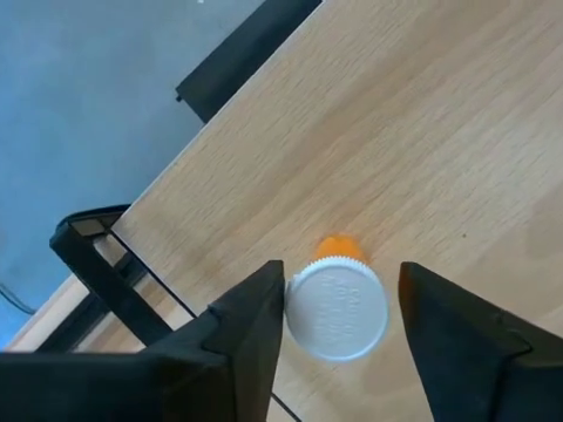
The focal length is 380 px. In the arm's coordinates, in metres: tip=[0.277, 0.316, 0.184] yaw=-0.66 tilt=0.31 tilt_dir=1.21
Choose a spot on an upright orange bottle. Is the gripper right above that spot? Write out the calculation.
Upright orange bottle: at (337, 307)
Where the gripper would land: (349, 280)
Offset right in the picture ≈ -0.002 m
Offset up in the picture ≈ -0.002 m
Picture right, in the arm's axes = (cos(yaw), sin(yaw)) = (cos(-0.66), sin(-0.66)) = (0.790, -0.613)
Picture up, in the arm's axes = (-sin(yaw), cos(yaw)) = (0.613, 0.790)
Move = offset right × picture right + offset up × picture up = -0.002 × (0.790, -0.613) + (-0.002) × (0.613, 0.790) = (-0.003, 0.000) m
New position = tip + move = (0.277, 0.316) + (-0.003, 0.000) = (0.274, 0.316) m
Length of the move = √((-0.003)² + 0.000²) = 0.003 m
Lined up (within 0.02 m)? 0.003 < 0.02, so yes
